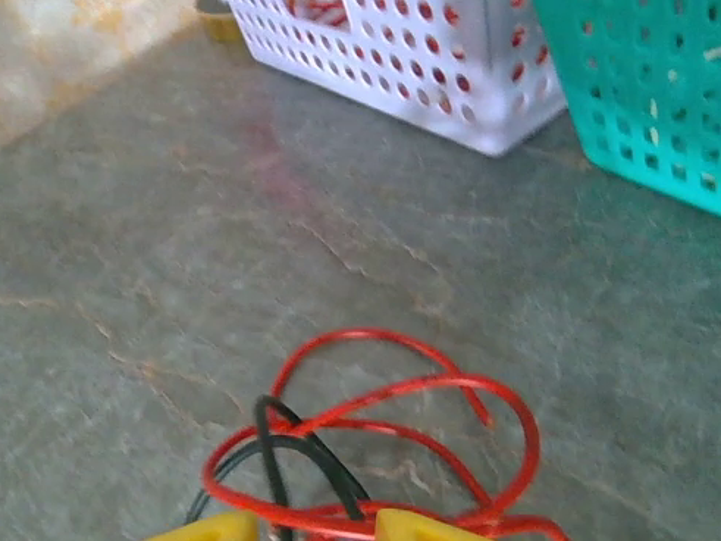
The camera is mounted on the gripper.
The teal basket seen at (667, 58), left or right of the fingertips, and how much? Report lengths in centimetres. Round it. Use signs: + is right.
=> 10
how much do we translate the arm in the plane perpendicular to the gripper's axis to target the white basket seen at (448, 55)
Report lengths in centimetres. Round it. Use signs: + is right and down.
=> (6, -7)
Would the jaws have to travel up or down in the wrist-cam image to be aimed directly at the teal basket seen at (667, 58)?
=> up
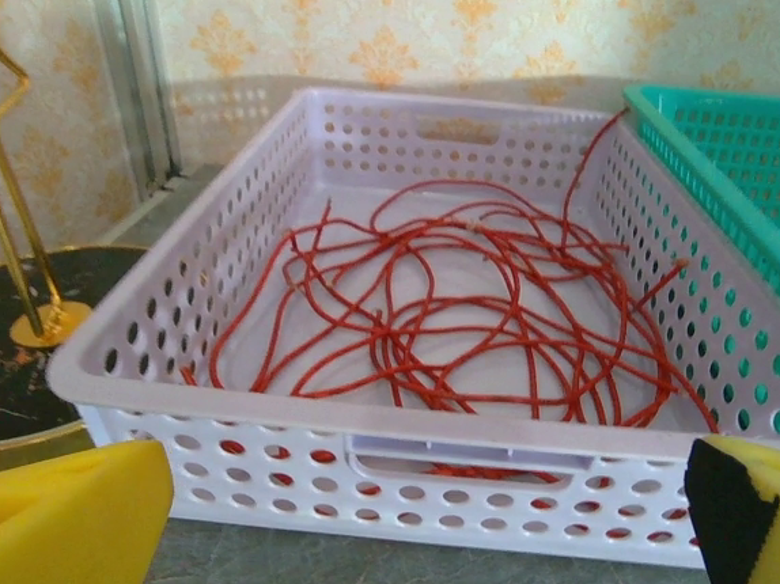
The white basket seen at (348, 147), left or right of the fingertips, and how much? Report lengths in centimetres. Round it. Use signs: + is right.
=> -6
